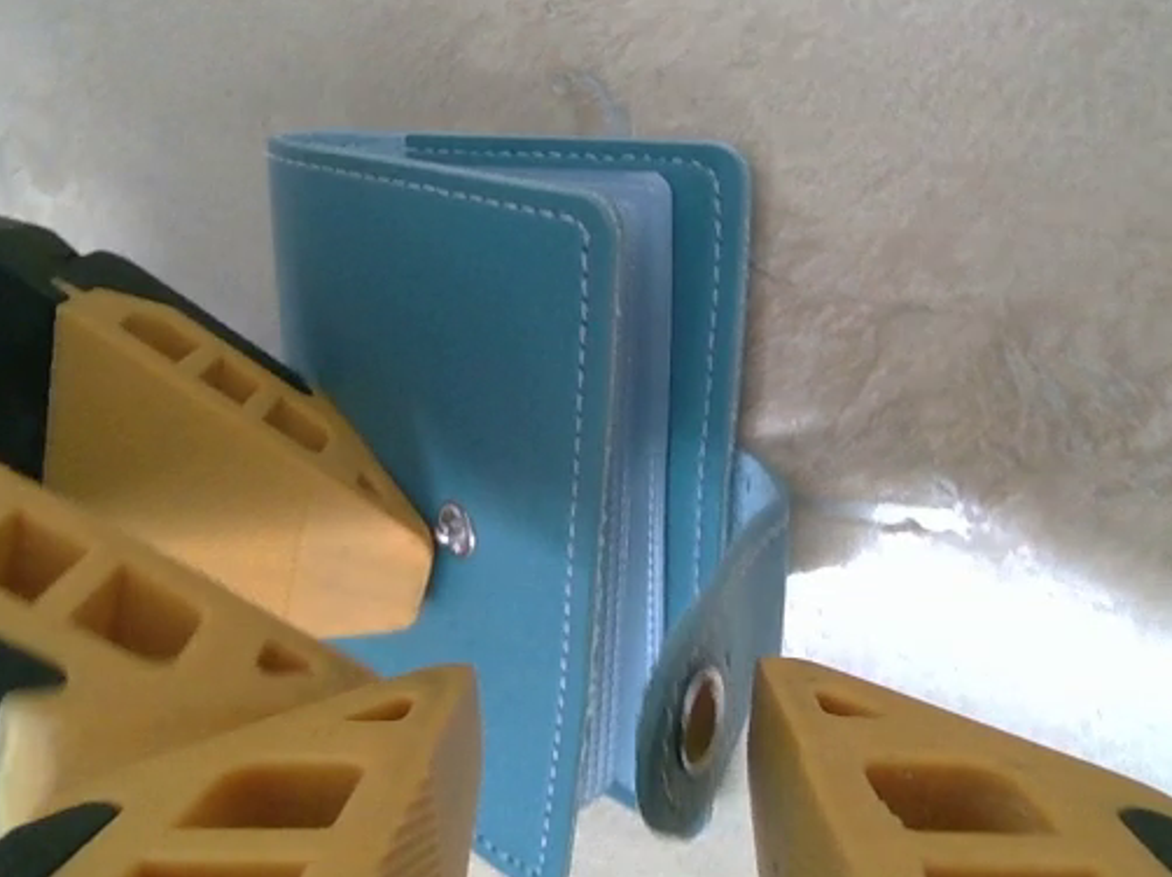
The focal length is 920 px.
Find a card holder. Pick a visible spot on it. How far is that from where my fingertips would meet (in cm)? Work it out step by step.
Where the fingertips would meet: pixel (617, 703), depth ≈ 9.4 cm
Card holder: pixel (514, 309), depth ≈ 11.6 cm
Ahead = object depth - fingertip depth = 11.6 - 9.4 = 2.2 cm
Right of the fingertips ≈ -1.3 cm
Down from the fingertips ≈ -4.2 cm
Distance = sqrt(ahead^2 + right^2 + down^2) = sqrt(2.2^2 + (-1.3)^2 + (-4.2)^2) = 4.9 cm
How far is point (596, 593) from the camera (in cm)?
12.0
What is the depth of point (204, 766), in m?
0.070
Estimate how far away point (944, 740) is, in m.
0.074
